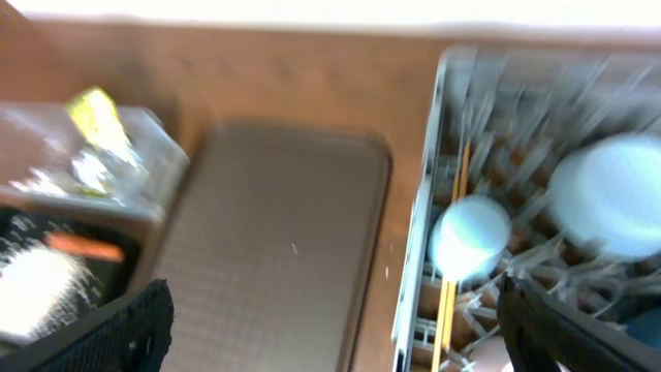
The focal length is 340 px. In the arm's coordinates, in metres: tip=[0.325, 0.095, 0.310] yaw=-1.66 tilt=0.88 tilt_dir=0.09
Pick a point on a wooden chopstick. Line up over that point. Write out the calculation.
Wooden chopstick: at (460, 186)
Where the gripper would land: (385, 330)
Error right in the picture ~ 0.098 m
Error up in the picture ~ 0.157 m
Picture right, in the arm's axes = (cos(yaw), sin(yaw)) = (cos(-1.66), sin(-1.66)) = (-0.089, -0.996)
Picture up, in the arm's axes = (-sin(yaw), cos(yaw)) = (0.996, -0.089)
Move = error right * picture right + error up * picture up = 0.098 * (-0.089, -0.996) + 0.157 * (0.996, -0.089) = (0.148, -0.112) m
Goal = tip + move = (0.325, 0.095) + (0.148, -0.112) = (0.473, -0.017) m
Length of the move = sqrt(0.148**2 + (-0.112)**2) = 0.186 m
Lined up before the move (within 0.02 m)? 0.186 >= 0.02, so no
